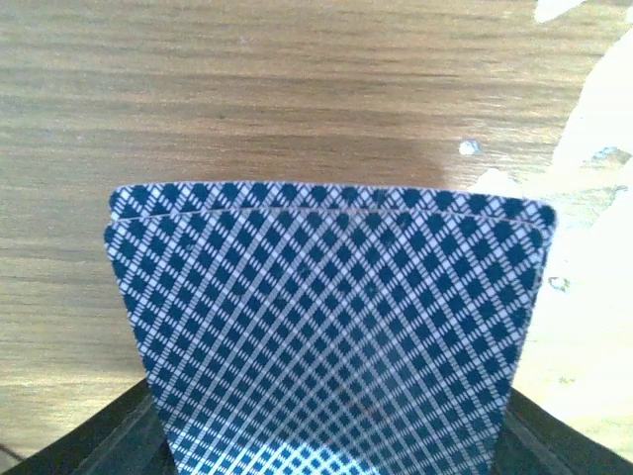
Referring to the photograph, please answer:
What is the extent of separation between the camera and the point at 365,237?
53 millimetres

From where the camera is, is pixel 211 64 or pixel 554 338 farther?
pixel 554 338

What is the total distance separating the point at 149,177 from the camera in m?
0.07

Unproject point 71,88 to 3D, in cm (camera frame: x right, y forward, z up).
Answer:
(-4.3, 6.8, 2.7)

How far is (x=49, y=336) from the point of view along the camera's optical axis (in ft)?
0.31

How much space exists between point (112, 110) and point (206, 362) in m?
0.05

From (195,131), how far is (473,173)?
0.05m

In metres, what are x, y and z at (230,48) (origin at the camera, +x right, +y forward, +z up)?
(-0.014, 0.065, 0.032)

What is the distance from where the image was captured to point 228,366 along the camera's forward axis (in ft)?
0.21

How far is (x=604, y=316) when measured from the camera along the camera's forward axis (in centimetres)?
8.8

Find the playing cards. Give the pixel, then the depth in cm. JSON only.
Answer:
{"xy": [331, 337], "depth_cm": 6.0}

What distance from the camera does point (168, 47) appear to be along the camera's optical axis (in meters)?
0.07

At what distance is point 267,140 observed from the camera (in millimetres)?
72

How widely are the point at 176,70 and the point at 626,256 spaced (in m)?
0.10

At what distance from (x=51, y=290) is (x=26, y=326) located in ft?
0.05

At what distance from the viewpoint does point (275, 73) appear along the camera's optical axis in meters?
0.07
